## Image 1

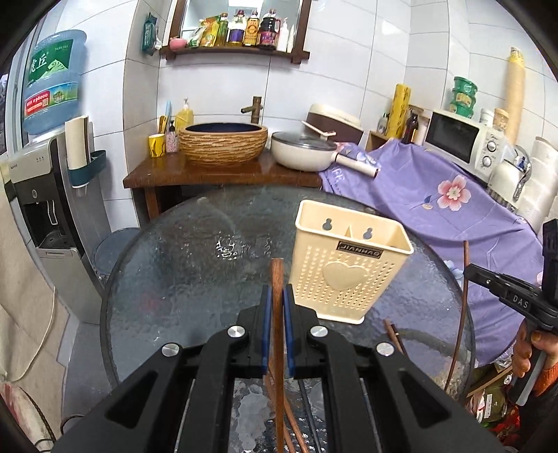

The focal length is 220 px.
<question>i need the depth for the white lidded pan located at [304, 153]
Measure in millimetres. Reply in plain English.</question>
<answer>The z-distance from the camera to the white lidded pan located at [304, 153] is 770mm.</answer>
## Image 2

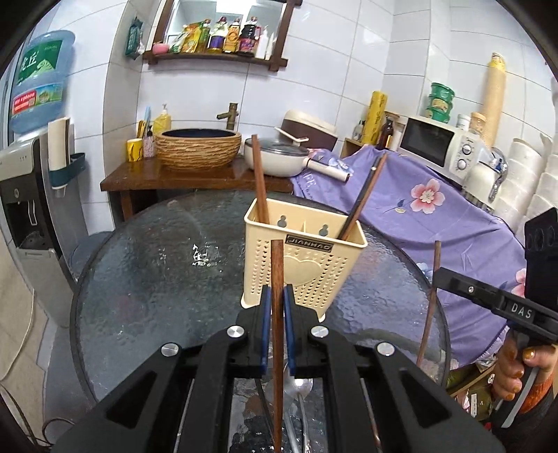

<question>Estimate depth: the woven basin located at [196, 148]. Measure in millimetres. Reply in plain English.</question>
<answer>The woven basin located at [196, 148] has a depth from the camera of 699mm.</answer>
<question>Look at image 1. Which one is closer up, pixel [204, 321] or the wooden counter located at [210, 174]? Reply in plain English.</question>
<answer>The nearer to the camera, of pixel [204, 321] and the wooden counter located at [210, 174], is pixel [204, 321].</answer>
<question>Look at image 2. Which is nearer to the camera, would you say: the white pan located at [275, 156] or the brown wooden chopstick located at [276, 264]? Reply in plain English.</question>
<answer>Comparing the white pan located at [275, 156] and the brown wooden chopstick located at [276, 264], the smaller distance from the camera belongs to the brown wooden chopstick.</answer>
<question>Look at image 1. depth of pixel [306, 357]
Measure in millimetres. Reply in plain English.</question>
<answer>Relative to the camera, pixel [306, 357] sits at a depth of 68mm.</answer>
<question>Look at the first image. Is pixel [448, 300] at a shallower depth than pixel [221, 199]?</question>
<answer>Yes</answer>
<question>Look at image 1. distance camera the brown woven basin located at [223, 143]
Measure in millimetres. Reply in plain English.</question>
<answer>Relative to the camera, the brown woven basin located at [223, 143] sits at a depth of 703mm.</answer>
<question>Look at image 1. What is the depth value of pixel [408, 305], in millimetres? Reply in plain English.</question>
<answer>From the lens, pixel [408, 305] is about 345mm away.</answer>
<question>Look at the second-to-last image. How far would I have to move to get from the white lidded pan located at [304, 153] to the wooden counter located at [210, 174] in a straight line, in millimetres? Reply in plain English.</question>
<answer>The white lidded pan located at [304, 153] and the wooden counter located at [210, 174] sit about 360mm from each other.</answer>
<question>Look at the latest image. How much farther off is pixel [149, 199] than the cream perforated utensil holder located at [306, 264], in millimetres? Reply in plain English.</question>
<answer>Pixel [149, 199] is more remote from the camera than the cream perforated utensil holder located at [306, 264] by 628mm.</answer>
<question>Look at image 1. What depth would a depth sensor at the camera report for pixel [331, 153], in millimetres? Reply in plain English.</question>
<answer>Relative to the camera, pixel [331, 153] sits at a depth of 804mm.</answer>
